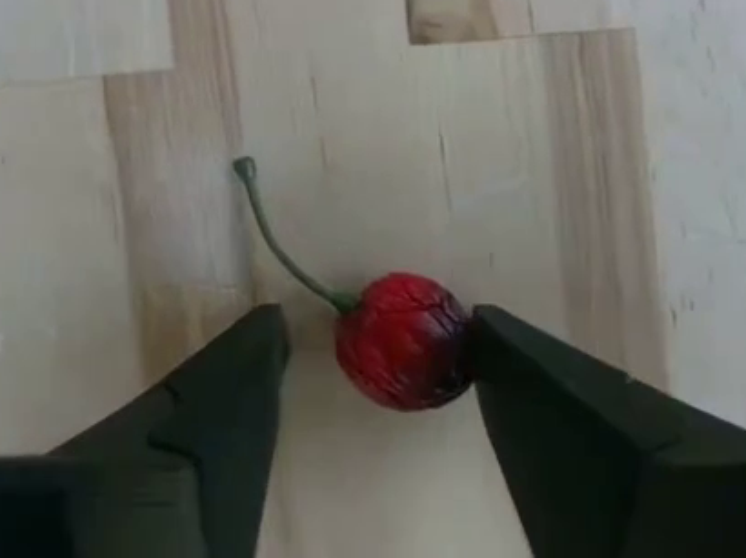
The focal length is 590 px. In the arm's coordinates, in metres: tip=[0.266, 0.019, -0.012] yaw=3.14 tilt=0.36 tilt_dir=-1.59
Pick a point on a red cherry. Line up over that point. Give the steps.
Red cherry: pixel (403, 340)
Where the gripper would land: (388, 331)
Offset right in the image ≈ 0.002 m
Offset up in the image ≈ -0.001 m
Image right, in the arm's axes = (cos(yaw), sin(yaw)) = (cos(3.14), sin(3.14)) = (-1.000, 0.002)
Image up, in the arm's axes = (-sin(yaw), cos(yaw)) = (-0.002, -1.000)
Move = offset right * image right + offset up * image up = 0.002 * (-1.000, 0.002) + (-0.001) * (-0.002, -1.000) = (-0.002, 0.001) m
Target = tip + move = (0.266, 0.019) + (-0.002, 0.001) = (0.264, 0.020) m
Length of the move = sqrt((-0.002)^2 + 0.001^2) = 0.002 m
Lined up to begin with (within 0.02 m)? 0.002 < 0.02, so yes
